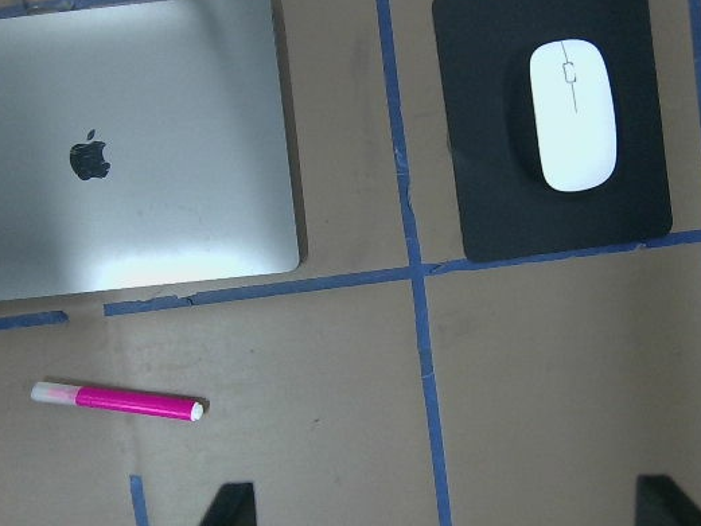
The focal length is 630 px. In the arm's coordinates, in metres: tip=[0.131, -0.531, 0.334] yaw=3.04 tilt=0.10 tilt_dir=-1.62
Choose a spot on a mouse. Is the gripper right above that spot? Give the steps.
Mouse: at (572, 116)
Spot straight below the gripper: (415, 334)
Gap right in the image ≈ 0.119 m
Gap up in the image ≈ 0.164 m
Image right, in the arm's axes = (cos(yaw), sin(yaw)) = (cos(3.04), sin(3.04)) = (-0.995, 0.101)
Image up, in the arm's axes = (-sin(yaw), cos(yaw)) = (-0.101, -0.995)
Move = gap right × image right + gap up × image up = 0.119 × (-0.995, 0.101) + 0.164 × (-0.101, -0.995) = (-0.135, -0.151) m
New position = tip + move = (0.131, -0.531) + (-0.135, -0.151) = (-0.004, -0.682) m
Distance to move = √((-0.135)² + (-0.151)²) = 0.203 m
Lined up (within 0.02 m)? 0.203 ≥ 0.02, so no
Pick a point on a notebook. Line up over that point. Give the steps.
Notebook: at (125, 147)
Spot straight below the gripper: (415, 334)
Gap right in the image ≈ -0.221 m
Gap up in the image ≈ 0.151 m
Image right, in the arm's axes = (cos(yaw), sin(yaw)) = (cos(3.04), sin(3.04)) = (-0.995, 0.101)
Image up, in the arm's axes = (-sin(yaw), cos(yaw)) = (-0.101, -0.995)
Move = gap right × image right + gap up × image up = -0.221 × (-0.995, 0.101) + 0.151 × (-0.101, -0.995) = (0.205, -0.173) m
New position = tip + move = (0.131, -0.531) + (0.205, -0.173) = (0.336, -0.704) m
Distance to move = √(0.205² + (-0.173)²) = 0.268 m
Lined up already (within 0.02 m)? 0.268 ≥ 0.02, so no
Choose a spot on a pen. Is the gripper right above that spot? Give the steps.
Pen: at (116, 401)
Spot straight below the gripper: (415, 334)
Gap right in the image ≈ -0.238 m
Gap up in the image ≈ -0.048 m
Image right, in the arm's axes = (cos(yaw), sin(yaw)) = (cos(3.04), sin(3.04)) = (-0.995, 0.101)
Image up, in the arm's axes = (-sin(yaw), cos(yaw)) = (-0.101, -0.995)
Move = gap right × image right + gap up × image up = -0.238 × (-0.995, 0.101) + (-0.048) × (-0.101, -0.995) = (0.242, 0.024) m
New position = tip + move = (0.131, -0.531) + (0.242, 0.024) = (0.373, -0.507) m
Distance to move = √(0.242² + 0.024²) = 0.243 m
Lined up (within 0.02 m)? 0.243 ≥ 0.02, so no
